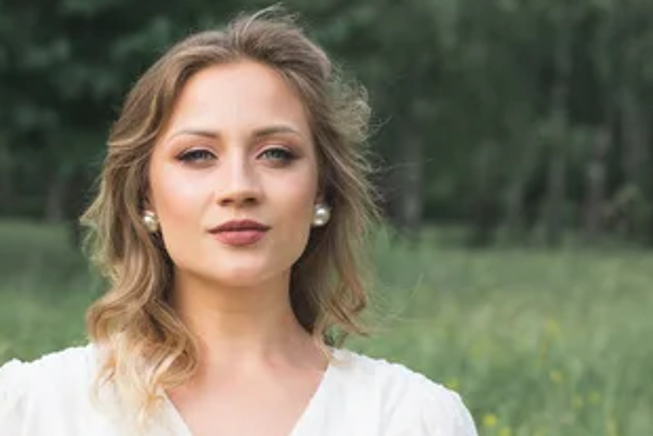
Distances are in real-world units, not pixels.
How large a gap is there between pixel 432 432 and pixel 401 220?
87.8 ft

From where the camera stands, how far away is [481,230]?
3135 centimetres

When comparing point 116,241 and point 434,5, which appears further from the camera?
point 434,5

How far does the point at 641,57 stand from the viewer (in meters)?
25.3

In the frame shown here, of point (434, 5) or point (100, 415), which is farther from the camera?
point (434, 5)

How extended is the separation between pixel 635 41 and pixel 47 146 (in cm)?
1349

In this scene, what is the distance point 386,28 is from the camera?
25101mm

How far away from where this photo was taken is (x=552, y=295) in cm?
1215

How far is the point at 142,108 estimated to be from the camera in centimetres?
229

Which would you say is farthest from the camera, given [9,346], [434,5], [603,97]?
[603,97]

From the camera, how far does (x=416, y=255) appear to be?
57.5ft

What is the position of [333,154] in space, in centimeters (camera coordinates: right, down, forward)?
(1, -9, 232)

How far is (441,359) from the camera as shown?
6470 millimetres

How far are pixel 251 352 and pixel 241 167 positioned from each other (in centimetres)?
29

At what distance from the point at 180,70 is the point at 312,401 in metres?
0.51

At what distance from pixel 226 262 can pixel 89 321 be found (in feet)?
0.88

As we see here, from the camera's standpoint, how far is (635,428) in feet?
17.6

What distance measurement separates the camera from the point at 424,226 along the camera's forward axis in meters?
43.1

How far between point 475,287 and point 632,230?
20909mm

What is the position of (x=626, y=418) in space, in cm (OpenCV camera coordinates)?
(107, 72, 568)

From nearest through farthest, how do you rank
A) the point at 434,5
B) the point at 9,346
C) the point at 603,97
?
1. the point at 9,346
2. the point at 434,5
3. the point at 603,97

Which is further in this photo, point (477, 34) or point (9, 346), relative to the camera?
point (477, 34)

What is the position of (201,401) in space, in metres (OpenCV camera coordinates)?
(-0.18, 0.26, 2.21)
